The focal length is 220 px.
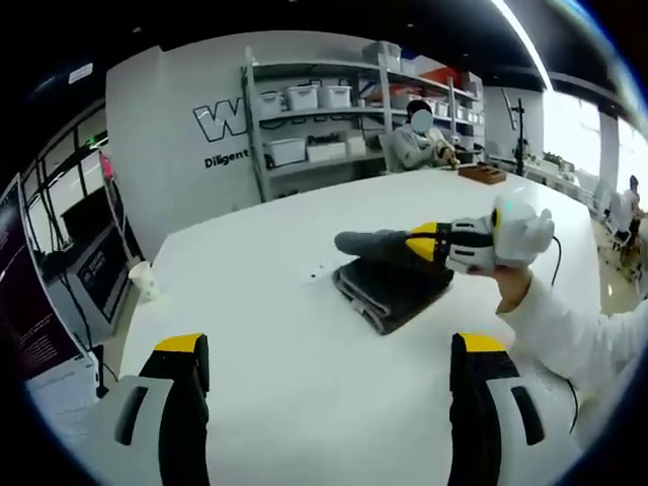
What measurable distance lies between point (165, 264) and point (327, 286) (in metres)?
0.544

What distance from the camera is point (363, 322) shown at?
0.330 m

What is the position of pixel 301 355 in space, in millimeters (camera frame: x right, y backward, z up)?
(-39, -286, -167)

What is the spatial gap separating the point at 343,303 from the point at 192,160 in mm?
2442

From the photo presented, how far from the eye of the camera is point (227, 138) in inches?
80.75

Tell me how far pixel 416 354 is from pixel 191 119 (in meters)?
2.686

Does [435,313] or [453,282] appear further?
[453,282]

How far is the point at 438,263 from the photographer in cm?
25.0

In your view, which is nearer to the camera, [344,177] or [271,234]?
[271,234]

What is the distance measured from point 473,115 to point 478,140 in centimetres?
92.3

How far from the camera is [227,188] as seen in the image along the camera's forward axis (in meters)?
2.295

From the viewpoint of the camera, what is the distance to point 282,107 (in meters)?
1.884

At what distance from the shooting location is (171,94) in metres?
1.456

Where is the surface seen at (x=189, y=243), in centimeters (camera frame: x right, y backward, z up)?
(-50.3, -66.9, -0.3)

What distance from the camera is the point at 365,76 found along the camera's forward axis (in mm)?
2293

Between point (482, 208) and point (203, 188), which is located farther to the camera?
point (203, 188)

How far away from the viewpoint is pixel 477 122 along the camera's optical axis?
2978mm

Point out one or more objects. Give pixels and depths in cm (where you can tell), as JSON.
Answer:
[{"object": "folded dark grey towel", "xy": [389, 289], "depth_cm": 35.7}, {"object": "paper cup", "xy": [144, 280]}, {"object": "white table", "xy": [273, 334], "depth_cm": 32.4}, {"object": "brown box", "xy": [482, 173], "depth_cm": 100.3}, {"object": "seated person", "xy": [415, 142], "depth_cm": 147.4}]
